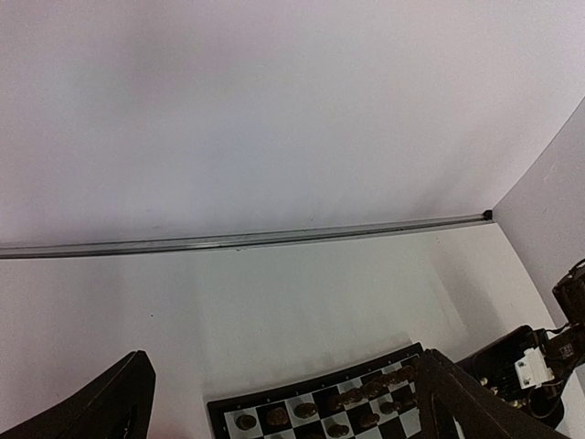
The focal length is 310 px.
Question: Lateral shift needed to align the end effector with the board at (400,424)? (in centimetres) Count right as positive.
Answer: 13.7

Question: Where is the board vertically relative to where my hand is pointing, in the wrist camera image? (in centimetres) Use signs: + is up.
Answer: -25.8

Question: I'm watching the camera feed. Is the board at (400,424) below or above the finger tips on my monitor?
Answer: below

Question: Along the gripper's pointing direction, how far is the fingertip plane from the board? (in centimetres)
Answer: 9.5

